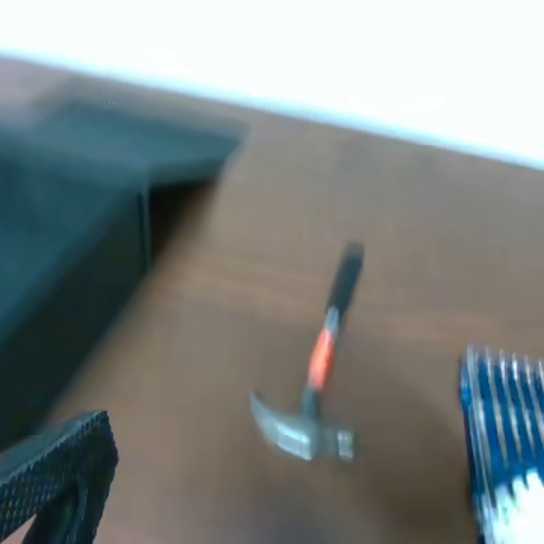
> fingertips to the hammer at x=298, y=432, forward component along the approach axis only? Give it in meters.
0.138 meters.
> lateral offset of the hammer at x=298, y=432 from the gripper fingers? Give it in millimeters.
26 millimeters to the left.
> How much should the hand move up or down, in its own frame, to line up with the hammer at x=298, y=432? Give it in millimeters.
124 millimeters down.
